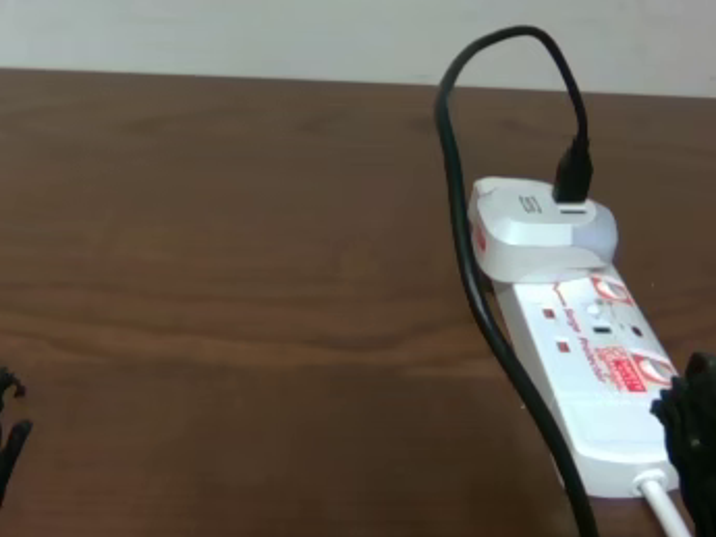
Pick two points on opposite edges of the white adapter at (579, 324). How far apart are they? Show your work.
Real size ~ 15.1 cm
Edge pixels: (521, 181), (644, 482)
Size in the image = sqrt((644 - 521)**2 + (482 - 181)**2) = 325 px
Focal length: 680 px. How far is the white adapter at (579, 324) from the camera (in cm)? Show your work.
Distance from the camera = focal length * real size / size in the image = 680 * 15.1 / 325 = 31.6 cm
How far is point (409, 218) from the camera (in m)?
0.42
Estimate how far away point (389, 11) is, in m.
0.59
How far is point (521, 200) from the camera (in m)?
0.34
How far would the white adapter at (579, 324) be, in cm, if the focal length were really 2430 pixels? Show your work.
Distance from the camera = focal length * real size / size in the image = 2430 * 15.1 / 325 = 112.9 cm
